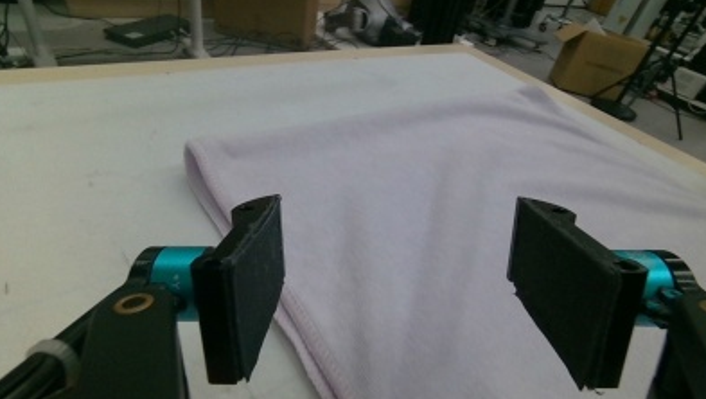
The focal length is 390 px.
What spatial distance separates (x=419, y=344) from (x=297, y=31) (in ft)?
7.406

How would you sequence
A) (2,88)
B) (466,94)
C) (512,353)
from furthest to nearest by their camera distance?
(466,94) > (2,88) > (512,353)

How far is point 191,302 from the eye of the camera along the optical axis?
73 millimetres

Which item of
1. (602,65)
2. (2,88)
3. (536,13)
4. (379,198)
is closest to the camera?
(379,198)

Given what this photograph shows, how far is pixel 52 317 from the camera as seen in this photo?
0.155 m

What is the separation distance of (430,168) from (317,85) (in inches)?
5.78

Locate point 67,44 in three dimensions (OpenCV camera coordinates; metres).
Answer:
(-1.289, -0.701, 1.777)

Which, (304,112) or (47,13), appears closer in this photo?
(304,112)

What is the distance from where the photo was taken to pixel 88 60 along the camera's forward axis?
169.4 centimetres

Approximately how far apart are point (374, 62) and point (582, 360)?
420 millimetres

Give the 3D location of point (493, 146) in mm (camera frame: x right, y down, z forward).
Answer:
(122, -46, 337)

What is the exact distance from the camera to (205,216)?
0.212m

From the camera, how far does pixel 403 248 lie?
219 millimetres

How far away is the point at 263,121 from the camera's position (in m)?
0.301

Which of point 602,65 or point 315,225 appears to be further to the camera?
point 602,65

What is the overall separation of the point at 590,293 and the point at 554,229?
0.017 m

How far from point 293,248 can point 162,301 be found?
0.460ft

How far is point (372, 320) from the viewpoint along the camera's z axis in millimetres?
179

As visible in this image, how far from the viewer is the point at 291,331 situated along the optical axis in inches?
6.62

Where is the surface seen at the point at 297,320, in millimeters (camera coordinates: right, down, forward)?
(-25, 54, 173)

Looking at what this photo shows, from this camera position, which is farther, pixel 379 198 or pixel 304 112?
pixel 304 112

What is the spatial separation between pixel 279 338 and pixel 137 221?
0.326 feet

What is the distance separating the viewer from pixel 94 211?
201 mm
